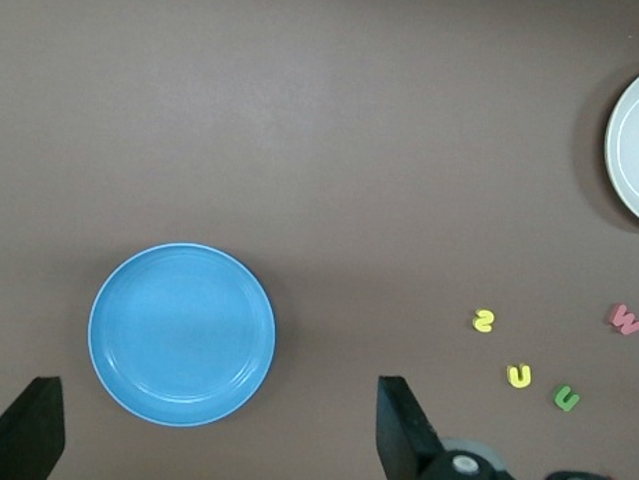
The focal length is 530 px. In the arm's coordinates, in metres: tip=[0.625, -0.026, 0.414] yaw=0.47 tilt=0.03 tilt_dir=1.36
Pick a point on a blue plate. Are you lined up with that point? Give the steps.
Blue plate: at (183, 325)
Going straight down, the gripper lands at: (238, 219)
Gap right in the picture ≈ -0.064 m
Gap up in the picture ≈ -0.115 m
Picture right, in the arm's axes = (cos(yaw), sin(yaw)) = (cos(0.47), sin(0.47)) = (0.892, 0.453)
Picture up, in the arm's axes = (-sin(yaw), cos(yaw)) = (-0.453, 0.892)
Move = gap right × picture right + gap up × picture up = -0.064 × (0.892, 0.453) + (-0.115) × (-0.453, 0.892) = (-0.005, -0.132) m
Goal = tip + move = (0.625, -0.026) + (-0.005, -0.132) = (0.620, -0.158) m
Distance to move = √((-0.005)² + (-0.132)²) = 0.132 m
Lined up (within 0.02 m)? 0.132 ≥ 0.02, so no
